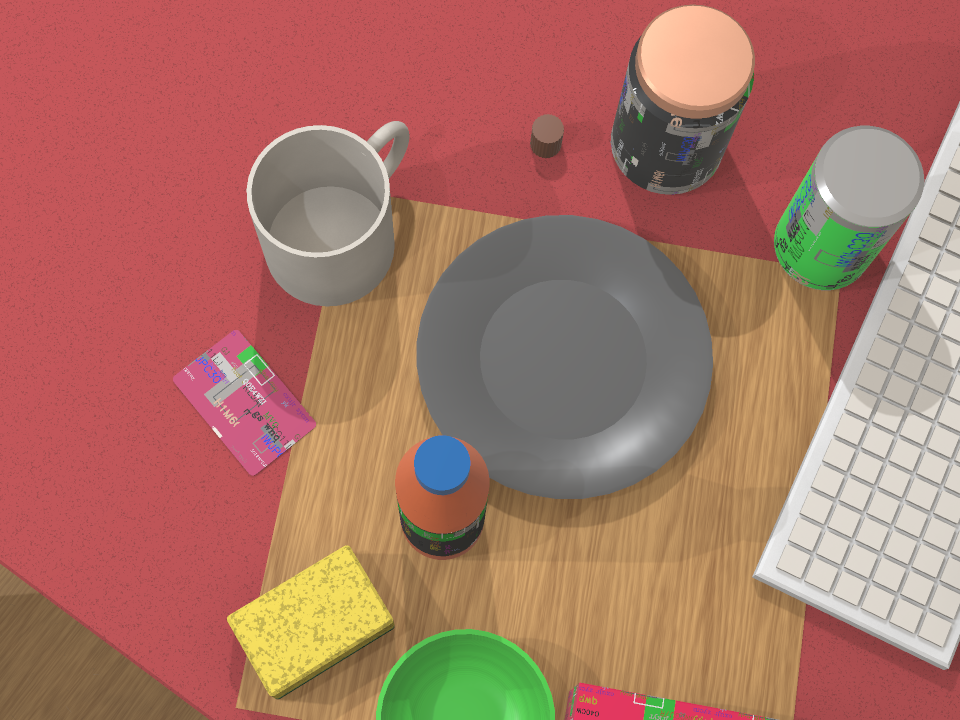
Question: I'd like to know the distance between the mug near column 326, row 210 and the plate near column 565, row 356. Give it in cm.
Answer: 18.9 cm.

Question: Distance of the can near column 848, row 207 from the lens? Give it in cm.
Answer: 86.7 cm.

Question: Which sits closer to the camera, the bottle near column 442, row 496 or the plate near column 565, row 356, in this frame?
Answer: The bottle.

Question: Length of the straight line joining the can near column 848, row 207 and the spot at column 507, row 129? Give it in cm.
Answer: 25.6 cm.

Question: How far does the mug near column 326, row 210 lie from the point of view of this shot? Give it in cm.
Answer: 98.6 cm.

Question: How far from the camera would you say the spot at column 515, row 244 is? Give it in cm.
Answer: 97.2 cm.

